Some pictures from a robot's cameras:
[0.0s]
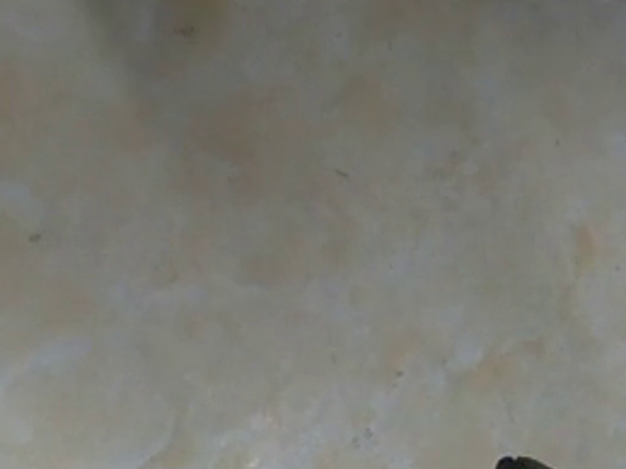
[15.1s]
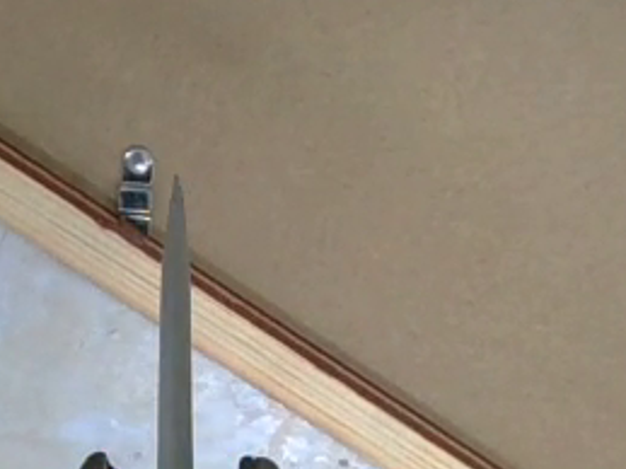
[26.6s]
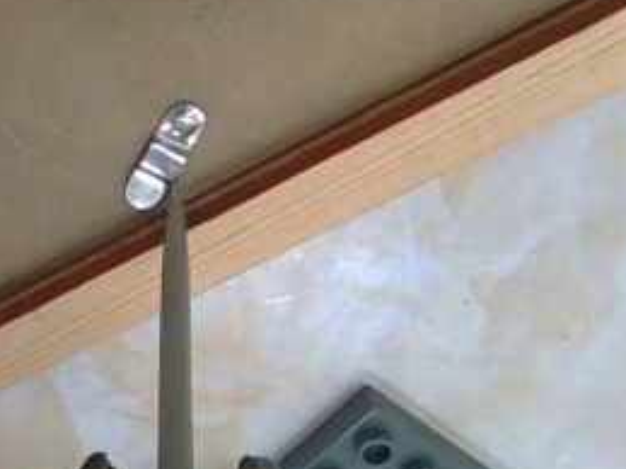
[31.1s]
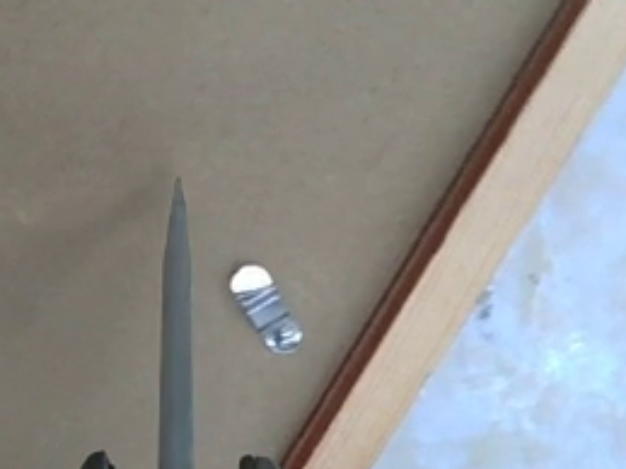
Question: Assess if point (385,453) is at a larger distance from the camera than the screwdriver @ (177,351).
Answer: Yes

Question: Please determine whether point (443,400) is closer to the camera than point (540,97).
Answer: No

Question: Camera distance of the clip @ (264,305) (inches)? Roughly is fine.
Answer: About 9 in

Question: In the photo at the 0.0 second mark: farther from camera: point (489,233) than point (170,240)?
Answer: Yes

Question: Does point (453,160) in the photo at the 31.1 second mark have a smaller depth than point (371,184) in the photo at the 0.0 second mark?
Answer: Yes

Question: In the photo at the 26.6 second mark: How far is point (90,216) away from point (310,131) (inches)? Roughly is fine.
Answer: About 2 in

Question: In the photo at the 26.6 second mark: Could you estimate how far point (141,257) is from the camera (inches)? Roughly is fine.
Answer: About 8 in

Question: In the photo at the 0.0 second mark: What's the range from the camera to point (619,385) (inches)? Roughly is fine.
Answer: About 19 in

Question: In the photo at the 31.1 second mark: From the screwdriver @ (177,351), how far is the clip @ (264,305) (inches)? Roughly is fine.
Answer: About 2 in

